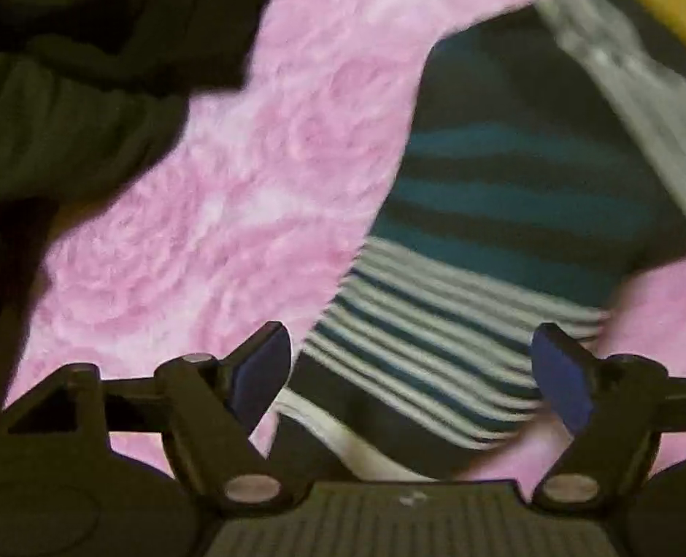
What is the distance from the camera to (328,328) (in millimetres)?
244

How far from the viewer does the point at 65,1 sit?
292mm

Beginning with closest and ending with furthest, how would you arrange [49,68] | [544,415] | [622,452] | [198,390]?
[622,452] → [198,390] → [544,415] → [49,68]

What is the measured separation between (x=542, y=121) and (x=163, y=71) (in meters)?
0.22

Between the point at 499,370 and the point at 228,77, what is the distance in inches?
8.91

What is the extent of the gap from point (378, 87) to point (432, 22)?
2.06 inches

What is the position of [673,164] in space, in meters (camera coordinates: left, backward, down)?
(-0.145, -0.206, -0.048)

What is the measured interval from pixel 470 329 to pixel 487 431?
4.3 cm

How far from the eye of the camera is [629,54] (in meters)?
0.23

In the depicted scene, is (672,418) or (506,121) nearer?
(672,418)

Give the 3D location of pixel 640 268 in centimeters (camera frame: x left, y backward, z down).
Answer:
(-12.8, -21.3, -0.2)

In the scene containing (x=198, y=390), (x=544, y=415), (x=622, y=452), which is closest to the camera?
(x=622, y=452)

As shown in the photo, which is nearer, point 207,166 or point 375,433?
point 375,433

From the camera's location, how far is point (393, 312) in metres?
0.23

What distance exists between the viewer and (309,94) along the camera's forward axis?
295 mm

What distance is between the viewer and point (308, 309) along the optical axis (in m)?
0.26

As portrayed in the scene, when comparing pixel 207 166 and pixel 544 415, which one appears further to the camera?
pixel 207 166

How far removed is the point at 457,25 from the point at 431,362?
0.615ft

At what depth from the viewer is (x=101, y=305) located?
0.967ft

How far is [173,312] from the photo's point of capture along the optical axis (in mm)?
278

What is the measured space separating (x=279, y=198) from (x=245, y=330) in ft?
0.23

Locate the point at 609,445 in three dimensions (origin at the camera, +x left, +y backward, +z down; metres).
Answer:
(-0.037, -0.070, 0.025)

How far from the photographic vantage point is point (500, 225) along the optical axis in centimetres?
22.7
